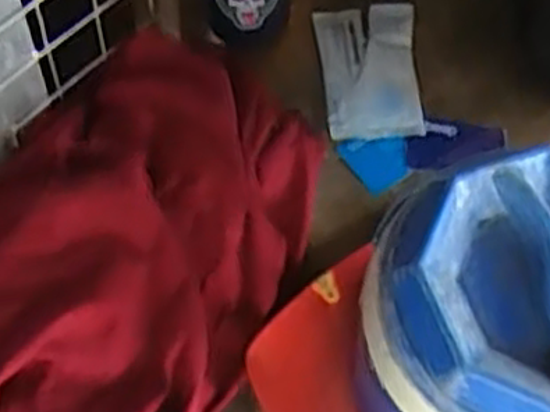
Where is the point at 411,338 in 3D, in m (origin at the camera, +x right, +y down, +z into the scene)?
(0.072, 0.071, 0.506)

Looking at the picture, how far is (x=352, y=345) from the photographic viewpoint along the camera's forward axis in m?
0.71

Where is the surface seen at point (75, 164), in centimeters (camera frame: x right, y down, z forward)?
(-15.3, -3.1, 73.7)

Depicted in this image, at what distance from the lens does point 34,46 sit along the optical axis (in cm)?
72.0

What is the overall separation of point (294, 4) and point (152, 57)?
149 millimetres

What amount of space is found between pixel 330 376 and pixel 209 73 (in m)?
0.26

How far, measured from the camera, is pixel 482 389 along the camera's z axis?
48.4cm

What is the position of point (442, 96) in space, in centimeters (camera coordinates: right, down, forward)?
(14.1, -9.2, 80.9)

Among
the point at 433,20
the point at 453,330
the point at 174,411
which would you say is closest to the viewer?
the point at 453,330

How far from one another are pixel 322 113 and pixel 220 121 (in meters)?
0.10

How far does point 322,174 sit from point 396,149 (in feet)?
0.22

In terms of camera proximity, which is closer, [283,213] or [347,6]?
[283,213]

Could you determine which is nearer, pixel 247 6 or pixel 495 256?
pixel 495 256

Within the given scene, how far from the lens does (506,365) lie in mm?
491

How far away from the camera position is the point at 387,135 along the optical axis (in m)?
0.79

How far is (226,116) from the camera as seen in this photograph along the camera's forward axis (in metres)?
0.74

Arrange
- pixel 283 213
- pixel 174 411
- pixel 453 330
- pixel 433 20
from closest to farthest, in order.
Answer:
pixel 453 330 < pixel 174 411 < pixel 283 213 < pixel 433 20

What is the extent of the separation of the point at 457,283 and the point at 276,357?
209 mm

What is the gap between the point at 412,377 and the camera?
505mm

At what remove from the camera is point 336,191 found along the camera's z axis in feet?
2.54

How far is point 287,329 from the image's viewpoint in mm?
699

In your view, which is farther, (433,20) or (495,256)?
(433,20)

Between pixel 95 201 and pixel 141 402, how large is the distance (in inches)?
5.92
